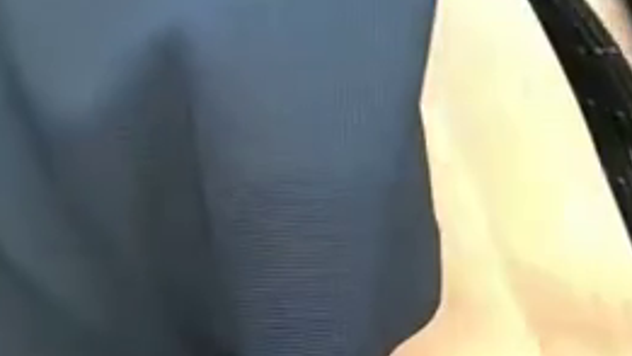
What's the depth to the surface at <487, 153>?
approximately 7.8 inches

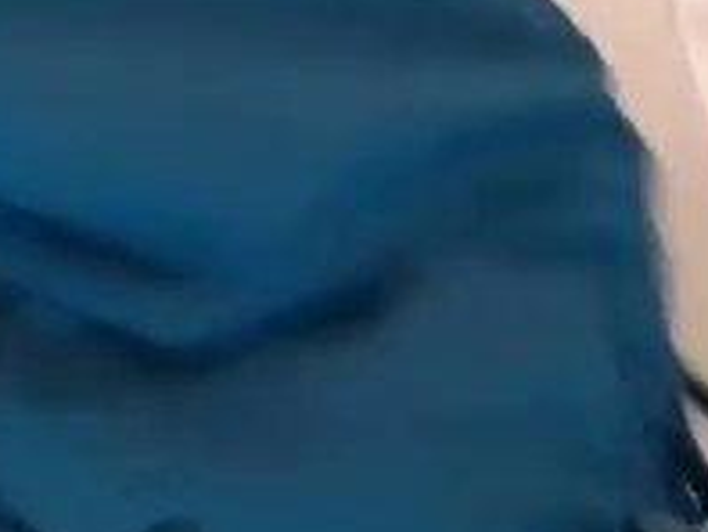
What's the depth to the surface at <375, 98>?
approximately 7.6 inches

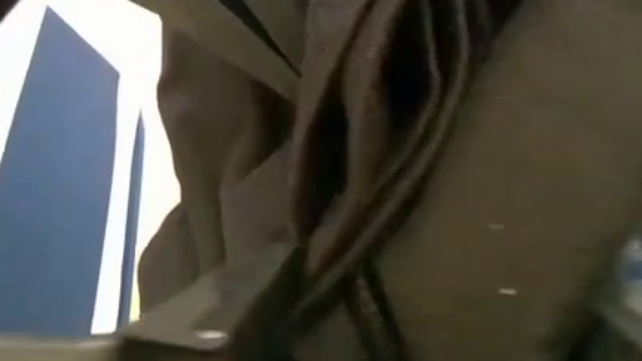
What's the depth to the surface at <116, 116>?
approximately 12.9 inches

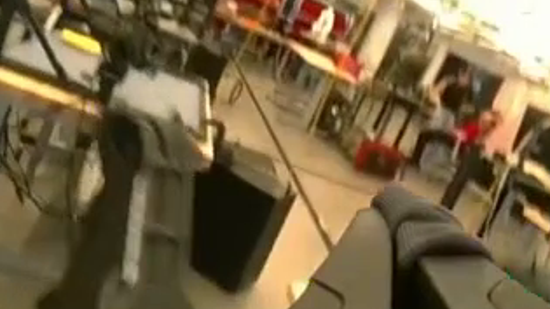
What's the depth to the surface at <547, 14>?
approximately 185.5 inches

